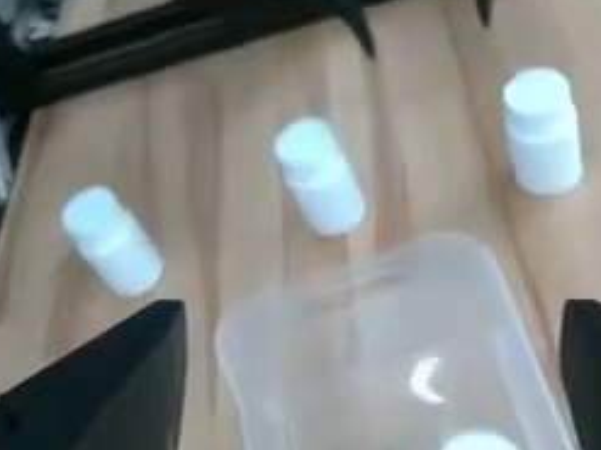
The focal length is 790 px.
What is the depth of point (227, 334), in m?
0.476
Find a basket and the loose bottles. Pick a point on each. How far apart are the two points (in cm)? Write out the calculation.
Basket: at (273, 358), depth ≈ 45.4 cm
Loose bottles: at (541, 127), depth ≈ 43.4 cm
Difference in the image plane ≈ 19.7 cm
Depth difference = 45.4 - 43.4 = 2.0 cm
Straight-line distance = √(difference in the image plane² + depth difference²) = √(19.7² + 2.0²) = 19.8 cm
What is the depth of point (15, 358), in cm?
51.6
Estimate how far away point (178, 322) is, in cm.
10.1
